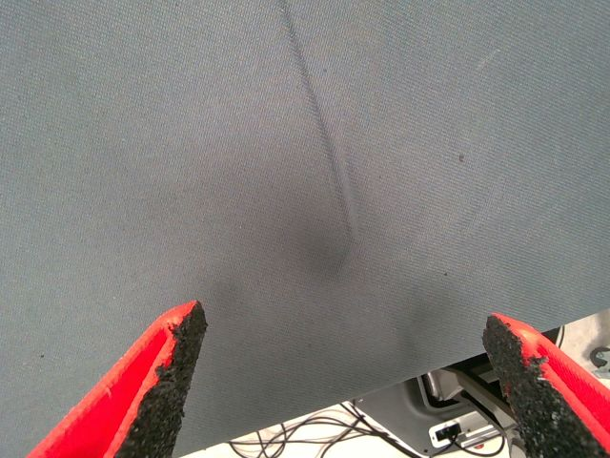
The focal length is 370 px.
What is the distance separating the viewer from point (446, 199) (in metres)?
0.144

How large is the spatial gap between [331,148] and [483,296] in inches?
3.46

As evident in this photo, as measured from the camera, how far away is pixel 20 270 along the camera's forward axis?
13.2 centimetres

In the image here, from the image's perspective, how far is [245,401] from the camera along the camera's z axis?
0.495ft

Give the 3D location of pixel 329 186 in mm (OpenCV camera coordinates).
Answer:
(7, -17, 138)

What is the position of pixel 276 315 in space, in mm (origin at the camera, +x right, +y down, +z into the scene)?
(-14, 32, 146)

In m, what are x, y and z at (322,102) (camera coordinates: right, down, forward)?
(0.004, -0.046, 0.132)

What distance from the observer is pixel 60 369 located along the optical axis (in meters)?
0.140

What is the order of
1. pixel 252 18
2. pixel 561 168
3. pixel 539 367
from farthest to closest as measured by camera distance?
1. pixel 561 168
2. pixel 252 18
3. pixel 539 367

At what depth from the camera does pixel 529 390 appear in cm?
7.6

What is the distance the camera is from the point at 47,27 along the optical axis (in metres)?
0.118

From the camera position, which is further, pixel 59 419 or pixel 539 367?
pixel 59 419

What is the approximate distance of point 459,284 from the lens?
5.98 inches

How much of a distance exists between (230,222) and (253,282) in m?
0.025

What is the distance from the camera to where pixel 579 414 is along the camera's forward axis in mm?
63

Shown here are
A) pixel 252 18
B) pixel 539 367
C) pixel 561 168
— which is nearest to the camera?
pixel 539 367

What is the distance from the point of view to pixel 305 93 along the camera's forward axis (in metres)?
0.131

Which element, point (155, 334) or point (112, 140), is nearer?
point (155, 334)

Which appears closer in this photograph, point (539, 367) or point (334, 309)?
point (539, 367)

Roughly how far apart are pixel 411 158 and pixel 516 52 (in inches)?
2.15

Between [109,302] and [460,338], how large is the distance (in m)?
0.141

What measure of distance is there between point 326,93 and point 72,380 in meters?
0.144

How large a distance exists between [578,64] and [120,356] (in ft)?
0.679
